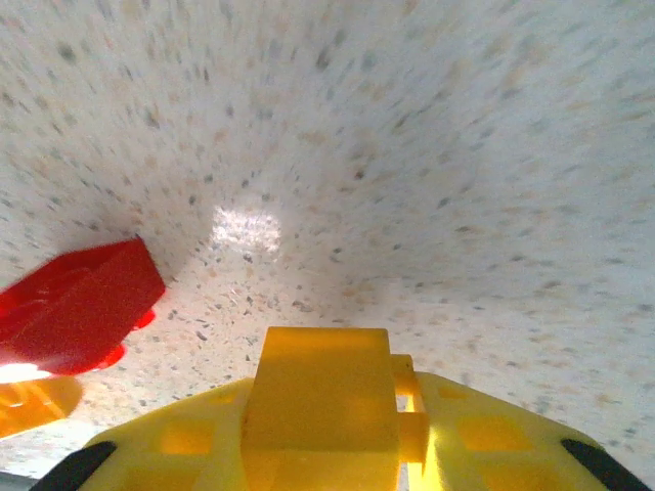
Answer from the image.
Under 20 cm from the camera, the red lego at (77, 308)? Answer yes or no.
yes
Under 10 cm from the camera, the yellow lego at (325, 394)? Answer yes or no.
yes
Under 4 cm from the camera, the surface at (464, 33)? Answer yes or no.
no
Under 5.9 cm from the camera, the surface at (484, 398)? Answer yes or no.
no
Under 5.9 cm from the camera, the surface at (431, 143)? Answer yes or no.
no
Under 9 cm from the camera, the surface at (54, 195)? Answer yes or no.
no
